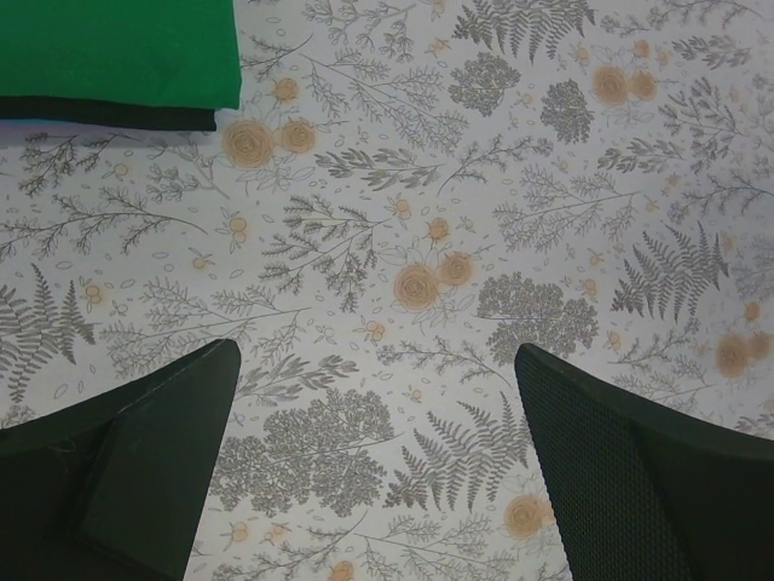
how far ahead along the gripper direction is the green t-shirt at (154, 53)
The green t-shirt at (154, 53): 22.4 centimetres.

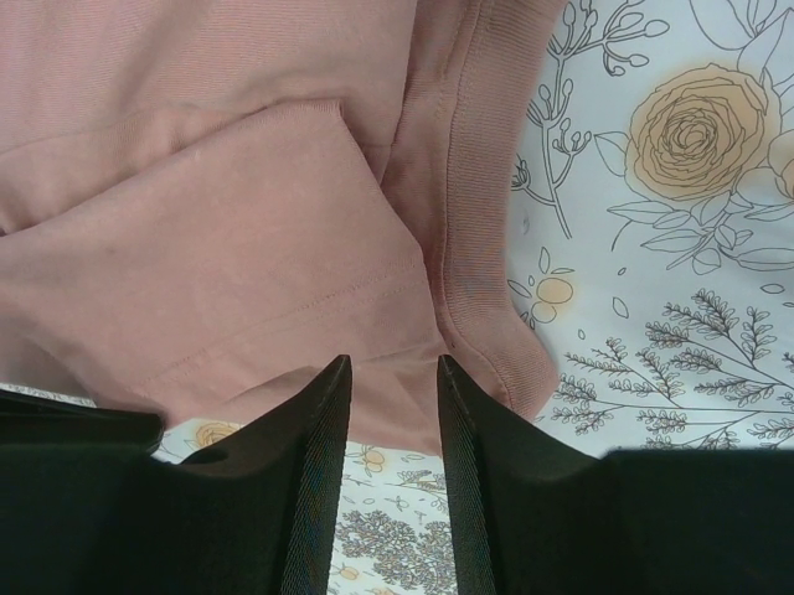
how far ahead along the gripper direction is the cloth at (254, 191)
The cloth at (254, 191): 5.4 centimetres.

